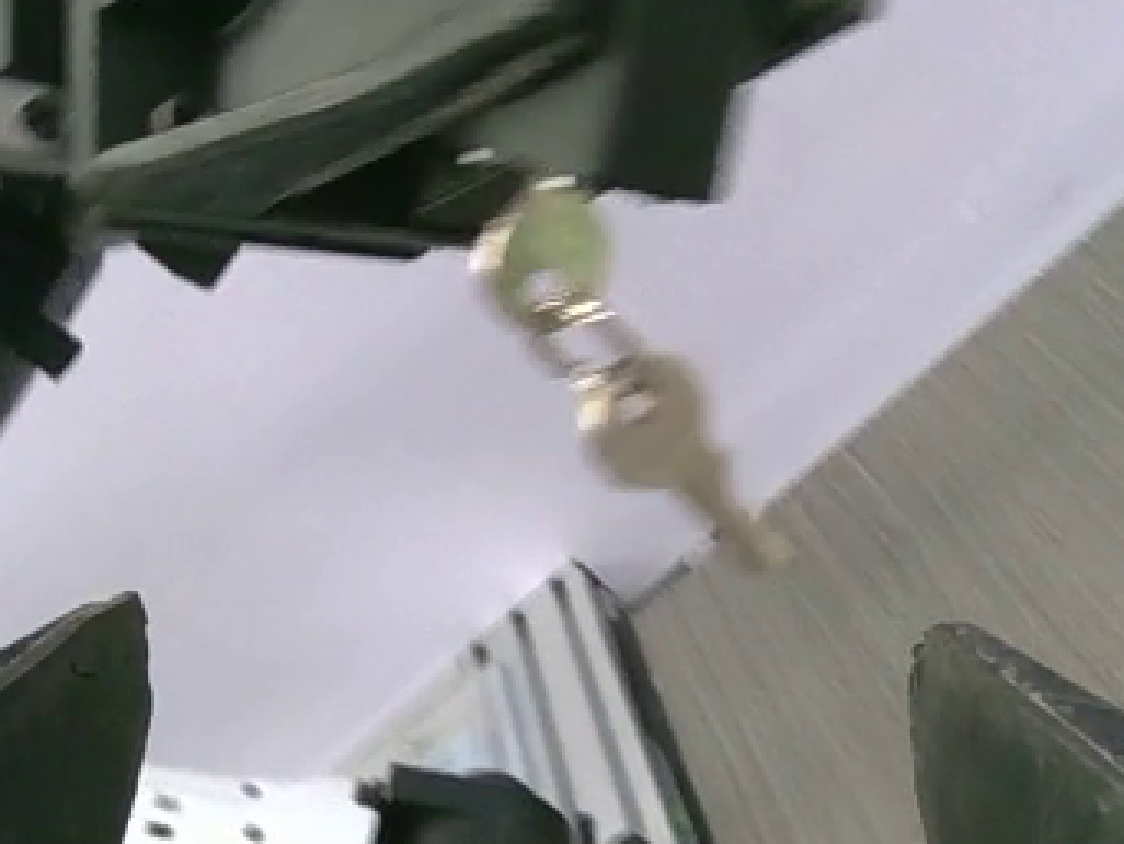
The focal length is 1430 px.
The width across the silver key at pixel (540, 257) works out to 1.3 cm.
